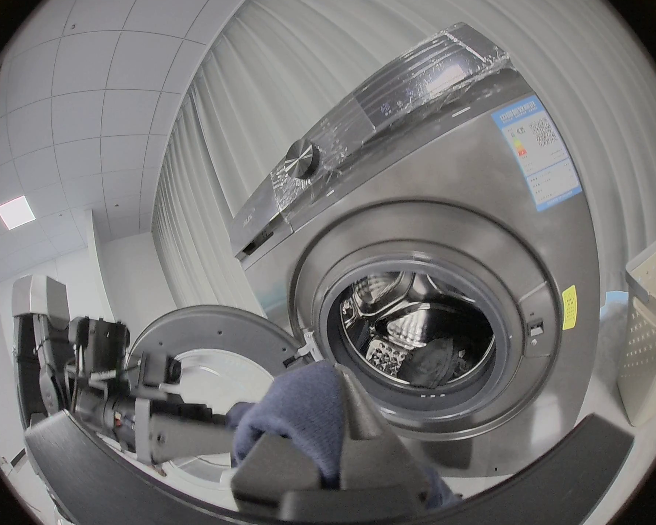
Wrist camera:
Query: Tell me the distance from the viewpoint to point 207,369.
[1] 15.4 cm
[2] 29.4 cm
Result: [2] 29.4 cm
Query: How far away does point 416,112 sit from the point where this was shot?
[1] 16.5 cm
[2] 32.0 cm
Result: [1] 16.5 cm
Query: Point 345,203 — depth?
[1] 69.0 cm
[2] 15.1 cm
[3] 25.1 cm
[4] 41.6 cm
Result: [3] 25.1 cm
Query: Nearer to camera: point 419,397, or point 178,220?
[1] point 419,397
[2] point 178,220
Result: [1] point 419,397
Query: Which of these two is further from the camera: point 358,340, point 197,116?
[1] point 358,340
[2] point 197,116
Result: [2] point 197,116
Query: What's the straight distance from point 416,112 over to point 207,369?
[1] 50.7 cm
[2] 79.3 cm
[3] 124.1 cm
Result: [1] 50.7 cm
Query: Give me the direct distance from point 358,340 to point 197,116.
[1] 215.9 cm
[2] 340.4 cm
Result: [1] 215.9 cm
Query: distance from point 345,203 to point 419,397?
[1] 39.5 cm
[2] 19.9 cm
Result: [1] 39.5 cm
